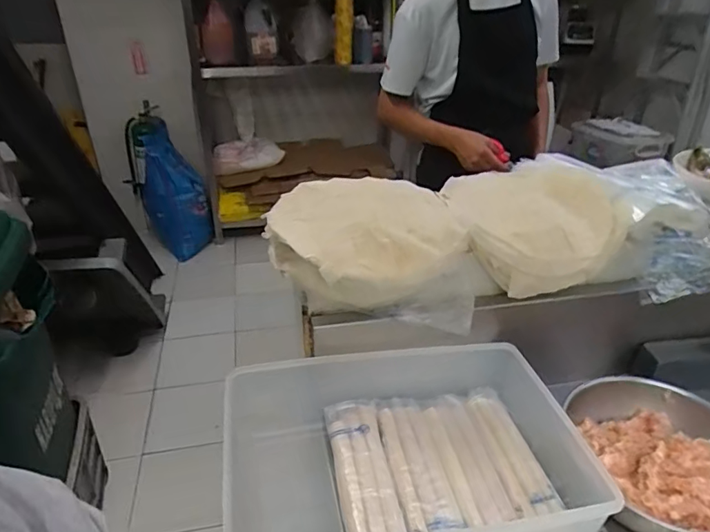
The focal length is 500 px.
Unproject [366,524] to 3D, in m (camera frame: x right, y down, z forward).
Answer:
(0.012, 0.276, 0.536)

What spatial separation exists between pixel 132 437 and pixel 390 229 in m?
1.659

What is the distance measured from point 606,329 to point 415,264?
0.351 meters

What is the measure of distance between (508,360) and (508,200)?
0.222 meters

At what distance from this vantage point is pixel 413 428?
660 mm

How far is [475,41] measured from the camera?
1.270 metres

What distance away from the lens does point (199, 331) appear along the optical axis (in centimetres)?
236.6

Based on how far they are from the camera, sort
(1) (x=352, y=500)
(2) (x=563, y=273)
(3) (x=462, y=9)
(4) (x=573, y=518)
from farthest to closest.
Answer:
1. (3) (x=462, y=9)
2. (2) (x=563, y=273)
3. (1) (x=352, y=500)
4. (4) (x=573, y=518)

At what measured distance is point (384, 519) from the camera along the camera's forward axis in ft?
1.775

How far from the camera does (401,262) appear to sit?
0.587 metres

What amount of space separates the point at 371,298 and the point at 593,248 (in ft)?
0.963

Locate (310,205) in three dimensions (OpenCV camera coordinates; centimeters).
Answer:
(-5.8, -8.0, 66.1)

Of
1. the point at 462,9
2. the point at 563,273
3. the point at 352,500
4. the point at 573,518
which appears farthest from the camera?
the point at 462,9

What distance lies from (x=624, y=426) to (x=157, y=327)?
2.064m

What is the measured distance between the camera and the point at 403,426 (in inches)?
26.02

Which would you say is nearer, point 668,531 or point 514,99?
point 668,531

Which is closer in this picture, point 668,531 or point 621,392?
point 668,531

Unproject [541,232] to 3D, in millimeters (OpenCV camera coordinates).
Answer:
(246, -44, 665)

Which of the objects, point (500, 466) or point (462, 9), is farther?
point (462, 9)

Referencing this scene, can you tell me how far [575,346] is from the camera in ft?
2.494

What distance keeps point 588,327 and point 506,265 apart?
19.6 centimetres

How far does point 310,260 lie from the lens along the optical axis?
0.576 m

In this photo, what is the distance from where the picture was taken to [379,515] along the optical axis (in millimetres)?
546
